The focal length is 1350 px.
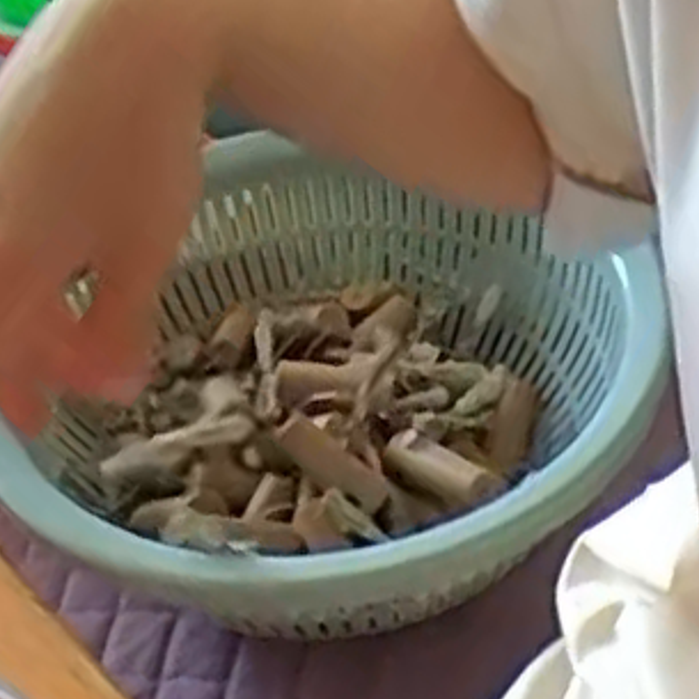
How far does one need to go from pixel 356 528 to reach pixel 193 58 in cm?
24.1

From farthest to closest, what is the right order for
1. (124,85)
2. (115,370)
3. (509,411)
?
(509,411)
(115,370)
(124,85)

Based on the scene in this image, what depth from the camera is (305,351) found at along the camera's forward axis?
0.62 meters

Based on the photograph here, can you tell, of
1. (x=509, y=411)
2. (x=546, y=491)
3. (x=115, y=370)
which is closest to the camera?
(x=115, y=370)

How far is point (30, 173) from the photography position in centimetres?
33.3

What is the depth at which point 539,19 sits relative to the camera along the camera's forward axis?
34.7 centimetres

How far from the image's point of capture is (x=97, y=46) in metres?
0.33

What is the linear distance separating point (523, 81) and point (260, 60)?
0.08 metres

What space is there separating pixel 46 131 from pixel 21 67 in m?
0.02

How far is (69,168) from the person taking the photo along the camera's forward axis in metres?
0.33

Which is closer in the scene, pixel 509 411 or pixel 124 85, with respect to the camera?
pixel 124 85

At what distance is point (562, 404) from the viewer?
0.60 meters

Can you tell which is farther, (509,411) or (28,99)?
(509,411)

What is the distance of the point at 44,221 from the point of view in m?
0.34

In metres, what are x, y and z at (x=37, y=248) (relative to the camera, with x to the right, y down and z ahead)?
(-0.079, -0.026, 0.343)

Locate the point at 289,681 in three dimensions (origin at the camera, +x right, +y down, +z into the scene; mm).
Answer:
(-24, 134, 554)

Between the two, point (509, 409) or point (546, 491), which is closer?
point (546, 491)

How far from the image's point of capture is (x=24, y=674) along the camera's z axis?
1.488 ft

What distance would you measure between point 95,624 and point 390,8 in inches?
12.81

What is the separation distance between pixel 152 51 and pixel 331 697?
305 mm

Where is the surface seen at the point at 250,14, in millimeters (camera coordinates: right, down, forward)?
(-26, -88, 351)

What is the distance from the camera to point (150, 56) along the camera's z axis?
332mm

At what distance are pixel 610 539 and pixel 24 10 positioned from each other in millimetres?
597
